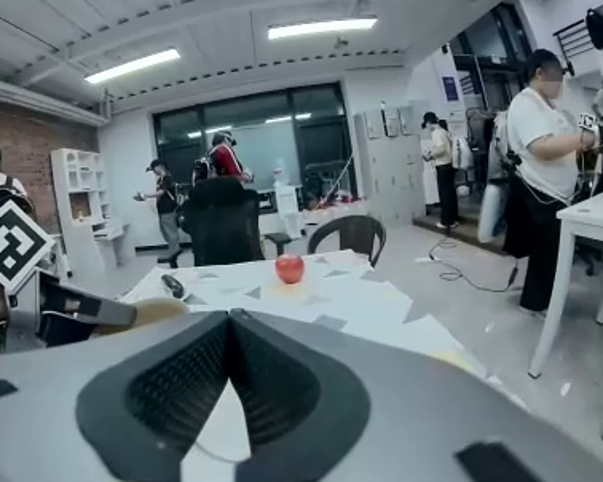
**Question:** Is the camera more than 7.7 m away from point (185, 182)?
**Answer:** No

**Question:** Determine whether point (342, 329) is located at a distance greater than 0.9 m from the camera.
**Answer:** No

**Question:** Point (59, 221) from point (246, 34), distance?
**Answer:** Just about 3.72 m.

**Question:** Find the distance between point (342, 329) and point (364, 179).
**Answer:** approx 3.78 m

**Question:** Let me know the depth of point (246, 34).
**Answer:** It's roughly 2.27 m from the lens.

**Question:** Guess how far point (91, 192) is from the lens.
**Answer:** Roughly 2.82 m from the viewpoint.

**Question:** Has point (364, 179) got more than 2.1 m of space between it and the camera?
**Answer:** Yes

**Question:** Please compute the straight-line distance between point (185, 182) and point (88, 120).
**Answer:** Roughly 2.04 m in a straight line.

